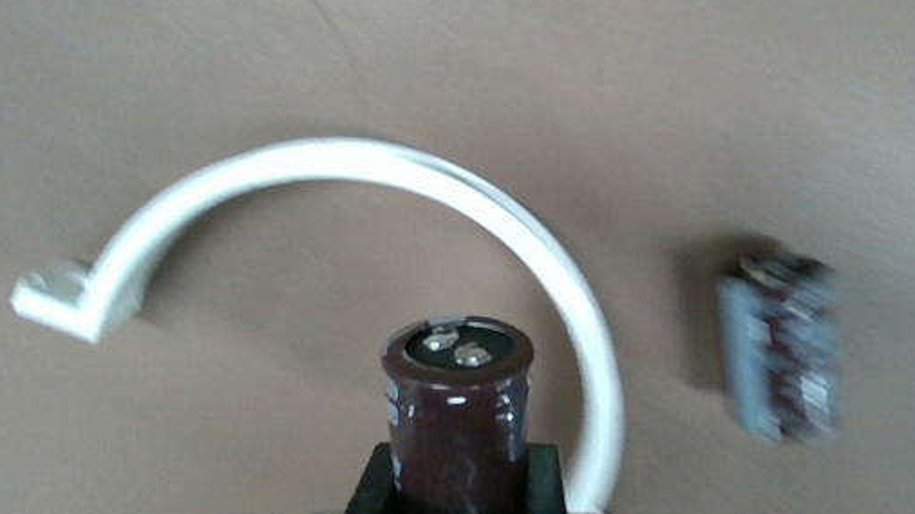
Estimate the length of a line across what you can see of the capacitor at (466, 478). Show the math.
Actual span ≈ 2.5 cm
Edge pixels: (395, 478), (525, 478)
Span in the image = 525 - 395 = 130 px
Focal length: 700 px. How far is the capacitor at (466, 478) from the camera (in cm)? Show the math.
Distance = focal length · actual span / span in the image = 700 · 2.5 / 130 = 13.5 cm
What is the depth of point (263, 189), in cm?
21.2
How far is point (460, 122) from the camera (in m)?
0.204
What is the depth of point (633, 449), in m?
0.230
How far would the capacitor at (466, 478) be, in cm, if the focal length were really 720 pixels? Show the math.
Distance = focal length · actual span / span in the image = 720 · 2.5 / 130 = 13.8 cm
